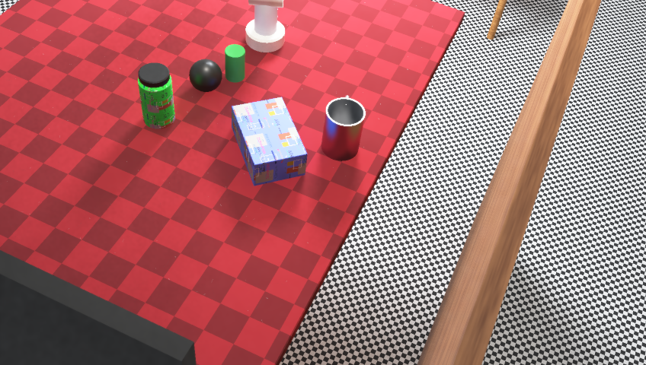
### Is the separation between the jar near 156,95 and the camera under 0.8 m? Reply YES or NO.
NO

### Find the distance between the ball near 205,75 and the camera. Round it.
1.4 m

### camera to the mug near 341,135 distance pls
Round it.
1.3 m

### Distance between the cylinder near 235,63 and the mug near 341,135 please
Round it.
0.3 m

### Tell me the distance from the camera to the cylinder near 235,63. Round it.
1.5 m

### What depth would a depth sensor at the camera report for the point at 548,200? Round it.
2.3 m

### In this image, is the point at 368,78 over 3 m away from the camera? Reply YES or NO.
NO

